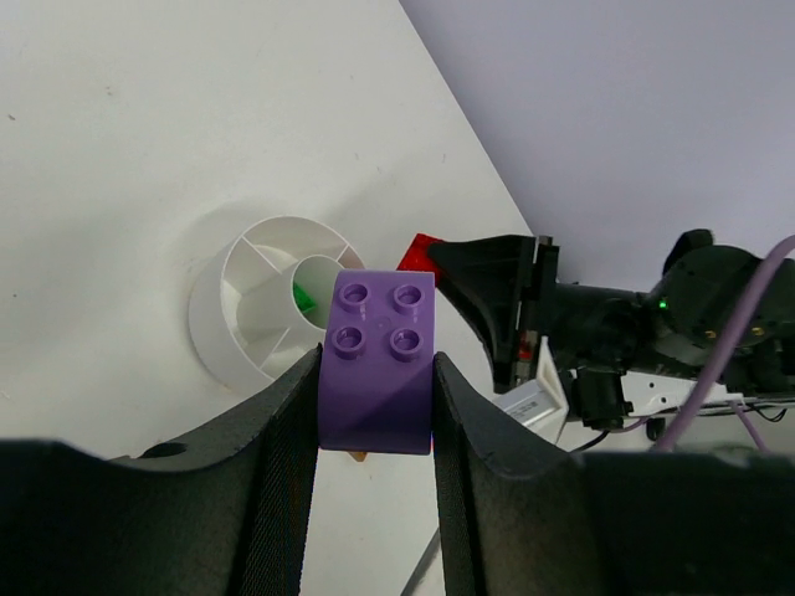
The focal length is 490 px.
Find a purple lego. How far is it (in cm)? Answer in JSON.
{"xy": [377, 360], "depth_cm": 13.4}
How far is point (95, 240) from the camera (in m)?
0.387
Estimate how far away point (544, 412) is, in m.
0.282
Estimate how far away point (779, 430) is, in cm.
75.8
